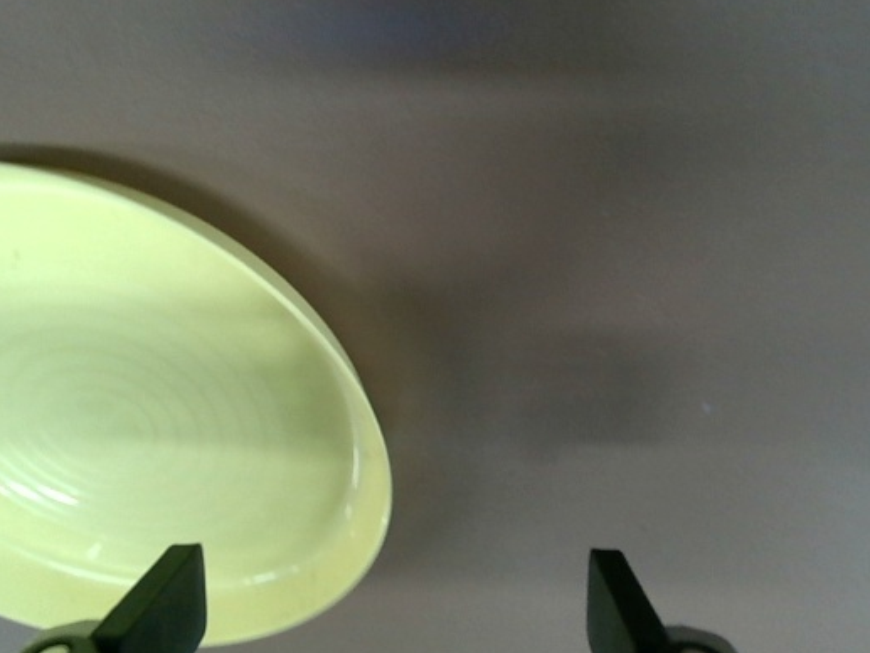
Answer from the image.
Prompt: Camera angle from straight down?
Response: 32°

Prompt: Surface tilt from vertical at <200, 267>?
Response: 86°

